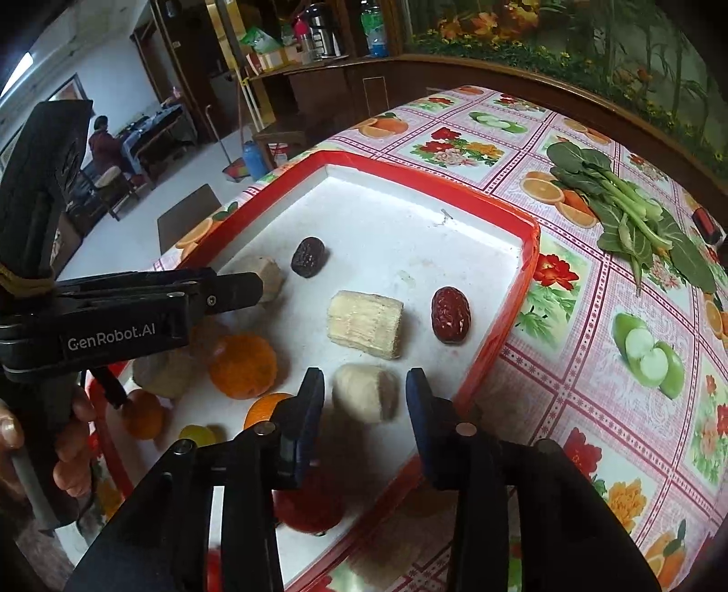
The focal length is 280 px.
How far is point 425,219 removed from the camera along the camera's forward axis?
7.90 inches

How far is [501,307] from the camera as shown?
15.2 cm

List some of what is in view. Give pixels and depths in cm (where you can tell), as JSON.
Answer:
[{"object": "oranges", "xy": [243, 365], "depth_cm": 12.6}, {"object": "red date", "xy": [451, 314], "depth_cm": 13.8}, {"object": "leafy greens", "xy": [627, 204]}]

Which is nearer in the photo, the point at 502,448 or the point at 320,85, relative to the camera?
the point at 502,448

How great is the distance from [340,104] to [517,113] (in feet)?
3.634

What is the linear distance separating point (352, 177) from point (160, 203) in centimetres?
279.1

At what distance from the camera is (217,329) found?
6.83 inches

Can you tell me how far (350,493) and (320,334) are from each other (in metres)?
0.090

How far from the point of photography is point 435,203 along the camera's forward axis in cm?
19.8

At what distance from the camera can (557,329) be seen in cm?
13.9

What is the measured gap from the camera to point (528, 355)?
136 mm

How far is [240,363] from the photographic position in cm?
12.6

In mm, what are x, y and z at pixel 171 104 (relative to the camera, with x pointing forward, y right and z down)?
(2345, -2533, -2647)

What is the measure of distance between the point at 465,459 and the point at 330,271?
0.475ft

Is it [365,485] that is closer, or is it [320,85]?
[365,485]

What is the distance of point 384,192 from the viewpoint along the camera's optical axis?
221 millimetres

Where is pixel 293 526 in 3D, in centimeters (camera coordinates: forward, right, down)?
(9.0, -2.9, 9.5)

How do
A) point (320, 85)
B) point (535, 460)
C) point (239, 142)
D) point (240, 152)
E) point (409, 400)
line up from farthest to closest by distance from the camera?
point (239, 142) → point (240, 152) → point (320, 85) → point (409, 400) → point (535, 460)
